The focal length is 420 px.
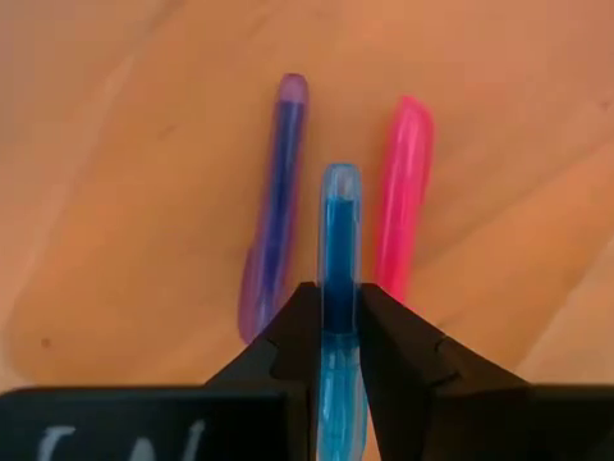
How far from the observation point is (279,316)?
0.277 ft

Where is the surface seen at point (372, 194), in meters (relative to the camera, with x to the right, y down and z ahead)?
(0.022, -0.012, 0.138)

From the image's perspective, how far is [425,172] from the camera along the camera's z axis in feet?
0.44

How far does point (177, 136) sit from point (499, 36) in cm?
10.8

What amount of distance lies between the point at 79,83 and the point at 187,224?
5.6 cm

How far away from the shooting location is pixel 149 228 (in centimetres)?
14.2

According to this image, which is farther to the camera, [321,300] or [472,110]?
[472,110]

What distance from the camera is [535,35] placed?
0.13m

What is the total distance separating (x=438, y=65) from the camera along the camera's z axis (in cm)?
13.3

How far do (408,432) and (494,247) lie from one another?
92 millimetres

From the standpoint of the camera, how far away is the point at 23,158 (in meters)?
0.14

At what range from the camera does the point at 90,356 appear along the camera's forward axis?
15.0 centimetres

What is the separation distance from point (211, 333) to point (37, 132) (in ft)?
0.29

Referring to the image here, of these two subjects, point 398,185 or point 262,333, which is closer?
point 262,333

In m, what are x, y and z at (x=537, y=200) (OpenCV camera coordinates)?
(0.078, -0.010, 0.139)

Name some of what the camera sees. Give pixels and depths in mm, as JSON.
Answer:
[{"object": "light blue marker", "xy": [338, 231], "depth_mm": 113}, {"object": "purple marker", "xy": [276, 192], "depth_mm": 133}, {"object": "pink marker", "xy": [402, 186], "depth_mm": 129}]

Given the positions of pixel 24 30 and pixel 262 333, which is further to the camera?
pixel 24 30

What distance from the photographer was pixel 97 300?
14.6 centimetres
